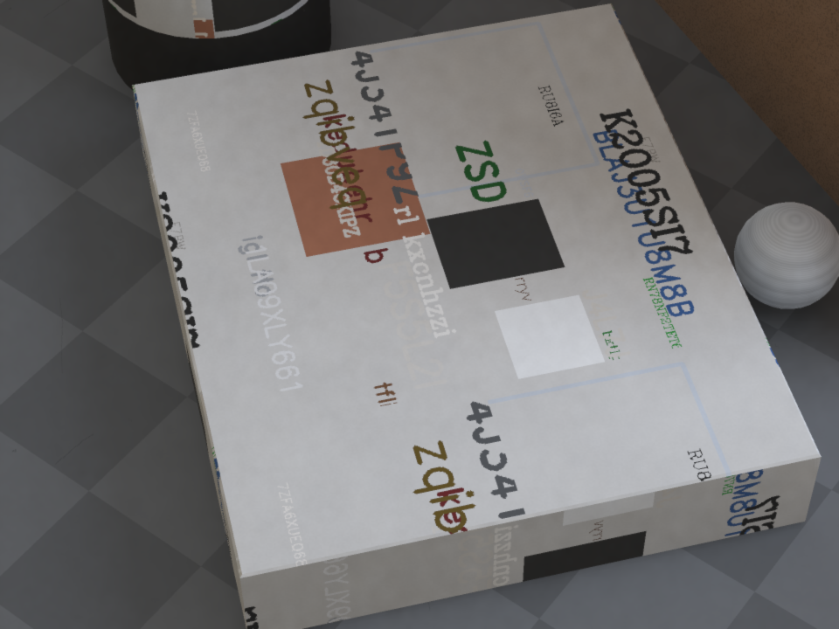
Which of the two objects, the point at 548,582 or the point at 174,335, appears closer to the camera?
the point at 548,582

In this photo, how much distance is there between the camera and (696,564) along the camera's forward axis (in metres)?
0.632

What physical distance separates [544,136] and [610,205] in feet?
0.130

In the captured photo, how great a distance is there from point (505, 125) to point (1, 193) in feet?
0.623

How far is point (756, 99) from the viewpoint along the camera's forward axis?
0.759 m

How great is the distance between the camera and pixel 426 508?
602 mm

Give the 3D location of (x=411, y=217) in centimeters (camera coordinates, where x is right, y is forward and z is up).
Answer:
(-0.3, 67.9, 3.3)

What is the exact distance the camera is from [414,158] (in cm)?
69.8

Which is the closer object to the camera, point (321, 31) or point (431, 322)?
point (431, 322)

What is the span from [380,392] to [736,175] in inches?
7.41

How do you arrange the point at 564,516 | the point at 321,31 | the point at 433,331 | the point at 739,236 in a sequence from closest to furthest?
1. the point at 564,516
2. the point at 433,331
3. the point at 739,236
4. the point at 321,31

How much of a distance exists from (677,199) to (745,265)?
0.032 m

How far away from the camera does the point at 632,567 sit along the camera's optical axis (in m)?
0.632

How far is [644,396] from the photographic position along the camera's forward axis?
62.9cm

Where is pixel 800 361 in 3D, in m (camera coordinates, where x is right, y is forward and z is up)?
(0.131, 0.685, -0.016)

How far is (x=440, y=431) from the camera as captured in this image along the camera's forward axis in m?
0.621

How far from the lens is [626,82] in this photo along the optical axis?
722 mm
